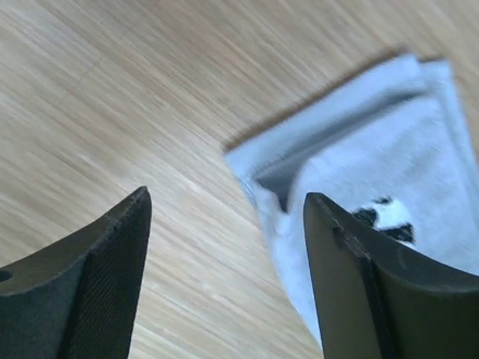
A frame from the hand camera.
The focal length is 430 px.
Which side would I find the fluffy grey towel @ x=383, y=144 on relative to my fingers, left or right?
right
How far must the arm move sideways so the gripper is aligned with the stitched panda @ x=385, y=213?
right: 0.089 meters
